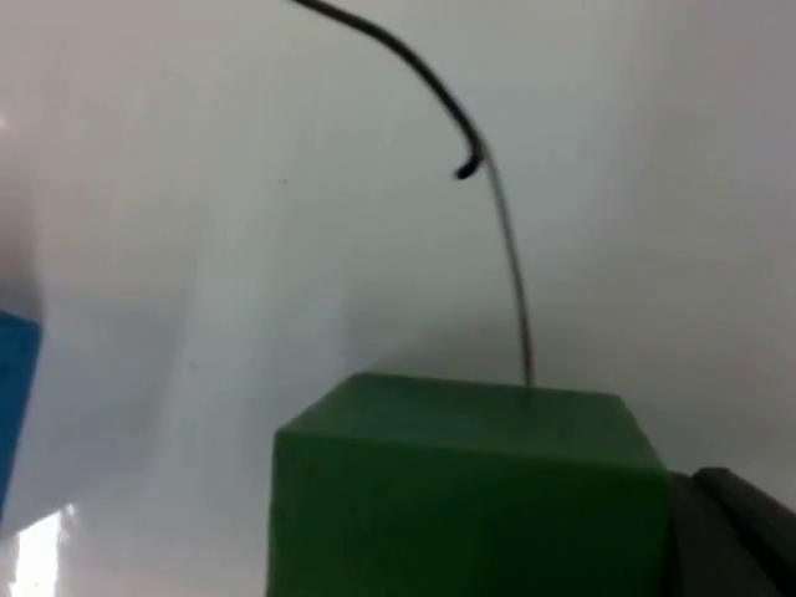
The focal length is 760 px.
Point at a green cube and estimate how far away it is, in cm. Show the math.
Pixel: (418, 488)
Edge pixels: (273, 485), (667, 485)
Apparent size = 667 - 273 = 394 px
Actual size ≈ 5.2 cm
Depth = focal length · actual size / apparent size = 760 · 5.2 / 394 = 10.0 cm
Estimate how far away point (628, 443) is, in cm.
10.9
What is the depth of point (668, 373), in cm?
14.3
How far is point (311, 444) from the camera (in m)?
0.104
